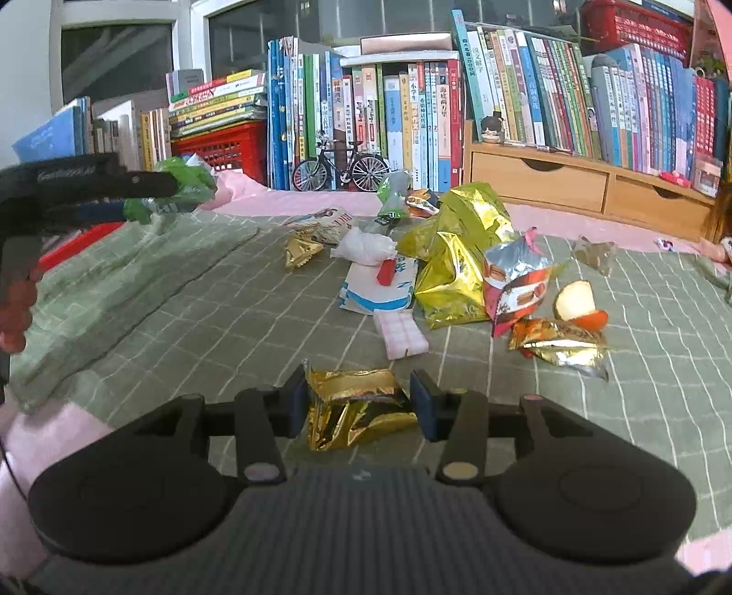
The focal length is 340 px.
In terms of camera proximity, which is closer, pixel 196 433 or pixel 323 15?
pixel 196 433

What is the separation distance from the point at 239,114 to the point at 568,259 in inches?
22.68

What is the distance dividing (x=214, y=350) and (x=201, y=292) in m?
0.09

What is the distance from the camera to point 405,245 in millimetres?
312

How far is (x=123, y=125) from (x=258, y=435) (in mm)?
672

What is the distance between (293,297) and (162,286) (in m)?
0.14

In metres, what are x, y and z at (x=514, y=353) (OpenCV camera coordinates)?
(0.100, 0.039, 0.203)

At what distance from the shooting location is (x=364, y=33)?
673mm

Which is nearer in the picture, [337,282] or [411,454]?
[411,454]

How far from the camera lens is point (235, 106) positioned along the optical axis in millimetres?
540

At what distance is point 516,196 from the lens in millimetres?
494

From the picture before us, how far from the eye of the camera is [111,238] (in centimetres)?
37.0

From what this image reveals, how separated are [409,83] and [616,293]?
455 mm

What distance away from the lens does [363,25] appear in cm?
66.2

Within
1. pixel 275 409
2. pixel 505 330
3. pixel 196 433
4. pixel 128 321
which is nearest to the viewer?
pixel 196 433

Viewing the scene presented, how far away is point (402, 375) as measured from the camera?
196mm

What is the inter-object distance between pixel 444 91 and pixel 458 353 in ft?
1.52

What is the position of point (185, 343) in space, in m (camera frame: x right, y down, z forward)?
(-0.128, 0.038, 0.226)

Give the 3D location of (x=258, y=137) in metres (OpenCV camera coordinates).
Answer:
(-0.188, -0.288, 0.571)

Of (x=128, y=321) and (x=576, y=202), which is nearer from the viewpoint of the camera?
(x=128, y=321)

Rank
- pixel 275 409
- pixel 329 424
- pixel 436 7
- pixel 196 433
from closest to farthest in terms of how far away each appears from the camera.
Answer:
pixel 196 433 < pixel 275 409 < pixel 329 424 < pixel 436 7

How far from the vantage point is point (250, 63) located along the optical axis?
2.620 ft

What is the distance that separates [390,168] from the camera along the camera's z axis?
22.18 inches
